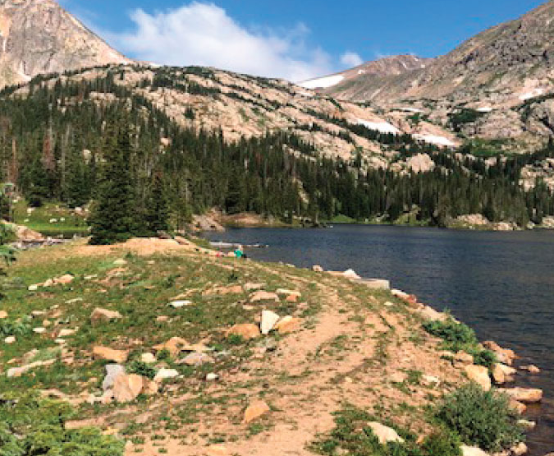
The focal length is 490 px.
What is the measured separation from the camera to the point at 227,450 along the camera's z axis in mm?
15212

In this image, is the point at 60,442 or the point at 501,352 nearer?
the point at 60,442

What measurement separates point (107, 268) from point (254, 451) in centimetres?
2906

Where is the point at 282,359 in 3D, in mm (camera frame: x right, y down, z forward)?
(281, 6353, 24035)

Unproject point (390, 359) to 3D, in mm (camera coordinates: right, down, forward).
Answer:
(5740, 6627, 25054)

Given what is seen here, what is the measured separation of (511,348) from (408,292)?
2120 centimetres

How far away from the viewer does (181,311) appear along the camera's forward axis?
30.2 meters

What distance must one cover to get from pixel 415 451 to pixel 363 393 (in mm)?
3827

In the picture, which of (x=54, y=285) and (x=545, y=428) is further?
(x=54, y=285)

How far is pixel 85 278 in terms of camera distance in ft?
127

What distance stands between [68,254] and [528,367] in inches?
1652

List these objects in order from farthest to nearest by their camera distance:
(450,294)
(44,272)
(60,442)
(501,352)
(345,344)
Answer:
(450,294) → (44,272) → (501,352) → (345,344) → (60,442)

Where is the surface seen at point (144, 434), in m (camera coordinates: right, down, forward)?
(-4.36, 6.78, 16.48)

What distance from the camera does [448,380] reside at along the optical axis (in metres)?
24.6

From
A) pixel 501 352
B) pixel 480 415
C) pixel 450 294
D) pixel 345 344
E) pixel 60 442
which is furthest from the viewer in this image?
pixel 450 294

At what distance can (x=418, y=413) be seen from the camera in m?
20.0

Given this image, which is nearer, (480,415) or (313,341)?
(480,415)

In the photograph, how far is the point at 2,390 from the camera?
70.7 ft

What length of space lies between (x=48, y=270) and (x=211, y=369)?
24837mm

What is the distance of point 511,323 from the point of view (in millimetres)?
45193

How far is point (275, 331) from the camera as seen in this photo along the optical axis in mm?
27792

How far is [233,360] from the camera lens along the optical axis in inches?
957

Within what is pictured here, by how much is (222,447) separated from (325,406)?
511 cm
